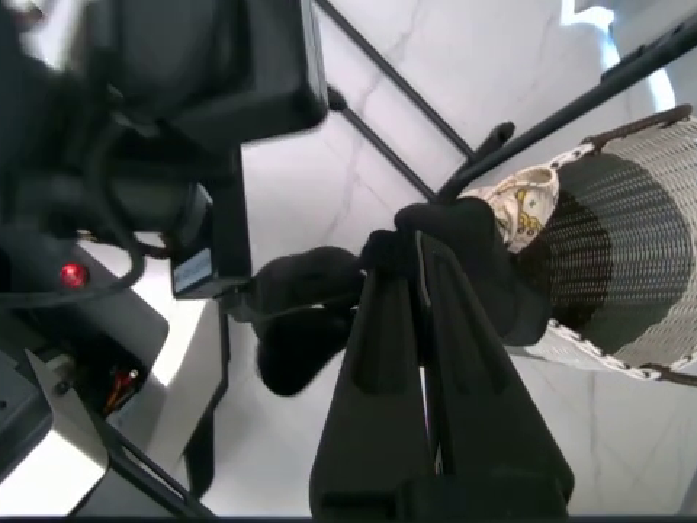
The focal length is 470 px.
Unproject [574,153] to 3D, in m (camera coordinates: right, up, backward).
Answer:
(0.273, 0.131, -0.553)

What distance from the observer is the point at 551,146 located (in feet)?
3.61

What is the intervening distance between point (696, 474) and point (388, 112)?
1.12 m

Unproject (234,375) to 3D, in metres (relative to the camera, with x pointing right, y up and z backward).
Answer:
(-0.204, -0.206, -0.857)

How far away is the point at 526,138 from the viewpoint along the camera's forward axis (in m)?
0.76

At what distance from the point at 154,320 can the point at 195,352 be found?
0.209ft

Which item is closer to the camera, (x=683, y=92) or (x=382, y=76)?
(x=382, y=76)

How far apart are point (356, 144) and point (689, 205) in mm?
613

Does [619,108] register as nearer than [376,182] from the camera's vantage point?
No

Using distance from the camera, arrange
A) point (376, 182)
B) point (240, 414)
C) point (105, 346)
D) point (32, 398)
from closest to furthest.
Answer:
point (32, 398), point (105, 346), point (240, 414), point (376, 182)

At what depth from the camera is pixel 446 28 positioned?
1068 millimetres

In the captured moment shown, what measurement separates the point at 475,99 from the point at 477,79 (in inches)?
2.03

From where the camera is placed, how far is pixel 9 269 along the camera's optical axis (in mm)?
560

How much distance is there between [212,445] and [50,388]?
11.87 inches

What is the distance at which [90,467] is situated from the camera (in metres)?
0.34

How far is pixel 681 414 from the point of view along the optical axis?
3.589ft

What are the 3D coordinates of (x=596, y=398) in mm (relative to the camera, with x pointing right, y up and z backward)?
(562, -312, -1033)

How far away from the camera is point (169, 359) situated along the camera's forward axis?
594mm

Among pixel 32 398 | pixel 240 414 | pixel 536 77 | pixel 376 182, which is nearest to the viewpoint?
pixel 32 398

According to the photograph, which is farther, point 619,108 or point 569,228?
point 619,108

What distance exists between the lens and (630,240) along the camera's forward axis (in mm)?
878

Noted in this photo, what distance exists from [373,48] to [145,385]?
2.614ft

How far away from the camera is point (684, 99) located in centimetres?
117.6
